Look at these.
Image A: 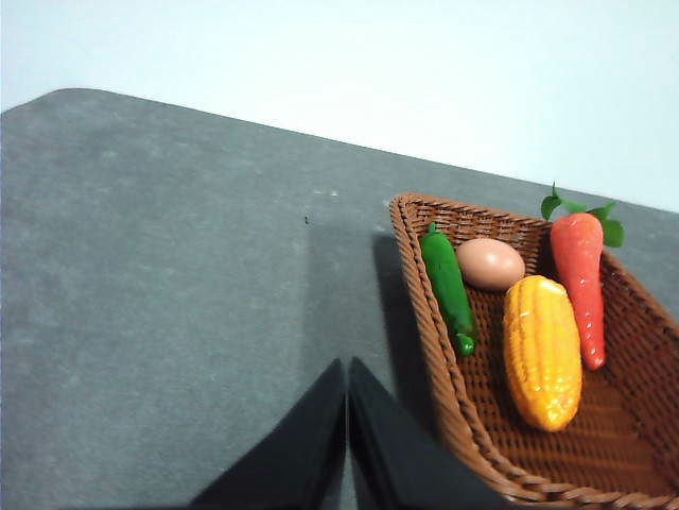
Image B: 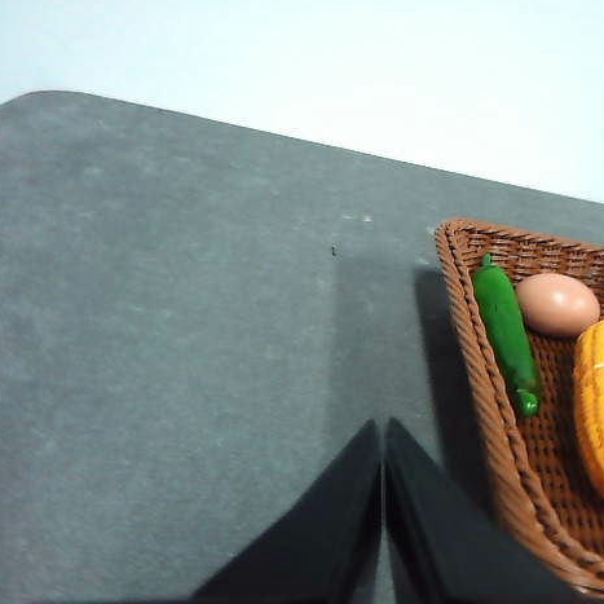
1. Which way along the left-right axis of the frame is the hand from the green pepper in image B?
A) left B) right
A)
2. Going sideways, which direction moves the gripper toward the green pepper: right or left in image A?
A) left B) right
B)
